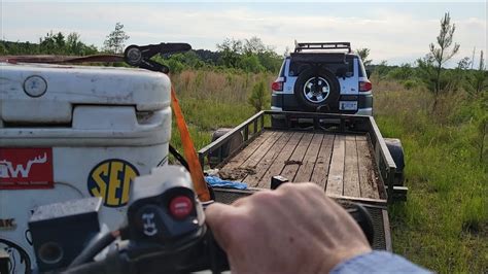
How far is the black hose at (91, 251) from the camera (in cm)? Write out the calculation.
Endpoints: (72, 267), (115, 230)
True span ≈ 9.7 cm
Span in the image = √((115 − 72)² + (267 − 230)²) = 57 px
Focal length ≈ 510 px
Distance from the camera = focal length × true span / span in the image = 510 × 9.7 / 57 = 86.8 cm
